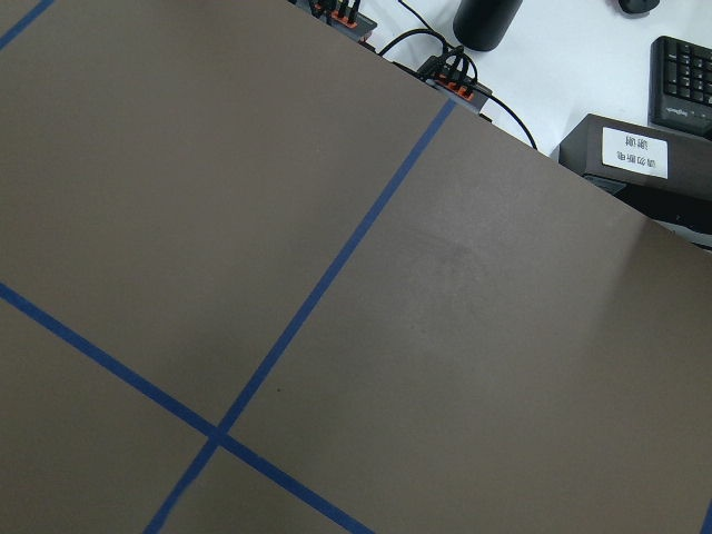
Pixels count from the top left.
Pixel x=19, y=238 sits 44.8 cm from the camera.
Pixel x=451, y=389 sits 45.3 cm from the camera.
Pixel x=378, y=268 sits 47.7 cm from the camera.
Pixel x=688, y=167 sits 59.1 cm from the camera.
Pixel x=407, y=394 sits 44.7 cm from the camera.
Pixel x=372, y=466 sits 42.7 cm from the camera.
